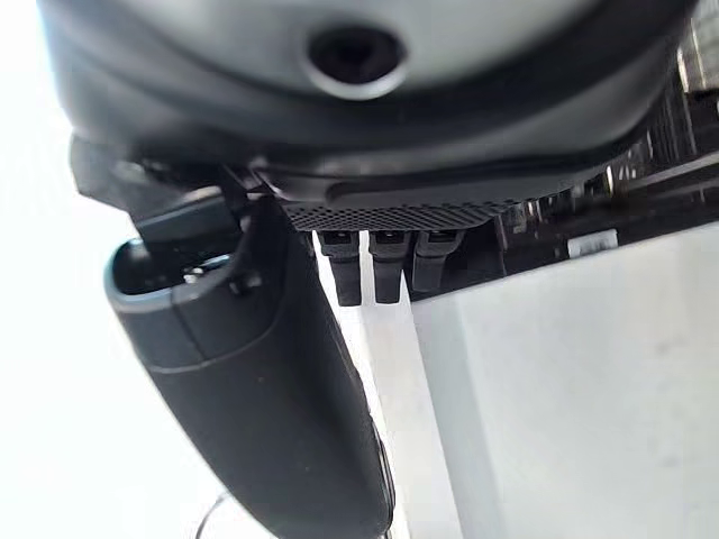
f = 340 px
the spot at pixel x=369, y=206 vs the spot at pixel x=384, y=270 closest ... the spot at pixel x=369, y=206
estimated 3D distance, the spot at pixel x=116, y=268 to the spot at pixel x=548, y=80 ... 6.8 centimeters
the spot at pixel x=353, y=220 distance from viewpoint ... 8.9 centimeters
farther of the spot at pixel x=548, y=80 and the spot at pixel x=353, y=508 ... the spot at pixel x=353, y=508
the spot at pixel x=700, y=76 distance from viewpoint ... 39.7 centimeters
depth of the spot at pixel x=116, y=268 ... 5.4 centimeters
